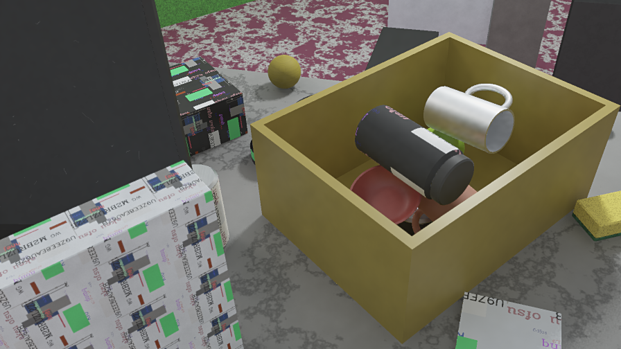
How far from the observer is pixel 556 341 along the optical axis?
2.241ft

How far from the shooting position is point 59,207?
682 mm

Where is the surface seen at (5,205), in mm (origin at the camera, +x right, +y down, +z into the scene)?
(-365, 37, 686)

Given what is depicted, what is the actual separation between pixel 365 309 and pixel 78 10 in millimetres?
480

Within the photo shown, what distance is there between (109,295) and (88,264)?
0.041 meters

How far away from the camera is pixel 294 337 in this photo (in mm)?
714

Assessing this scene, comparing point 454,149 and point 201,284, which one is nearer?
point 201,284

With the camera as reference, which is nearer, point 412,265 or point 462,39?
point 412,265

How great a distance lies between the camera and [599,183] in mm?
907

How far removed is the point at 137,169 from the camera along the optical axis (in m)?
0.635

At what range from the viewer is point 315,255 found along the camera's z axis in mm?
791

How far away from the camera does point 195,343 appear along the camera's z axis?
57.0 centimetres

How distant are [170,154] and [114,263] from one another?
188 millimetres

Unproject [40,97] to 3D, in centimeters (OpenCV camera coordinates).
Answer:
(-27.3, -7.8, 58.1)

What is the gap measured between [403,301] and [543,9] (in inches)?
78.28

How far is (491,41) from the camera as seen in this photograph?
2.421 meters

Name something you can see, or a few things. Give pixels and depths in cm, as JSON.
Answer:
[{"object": "mug", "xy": [471, 116], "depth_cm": 81.2}, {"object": "bowl", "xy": [387, 194], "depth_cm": 78.0}, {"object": "jar", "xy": [414, 154], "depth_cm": 69.4}, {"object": "ball", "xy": [284, 71], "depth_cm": 111.7}]

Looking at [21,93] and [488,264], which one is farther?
[488,264]
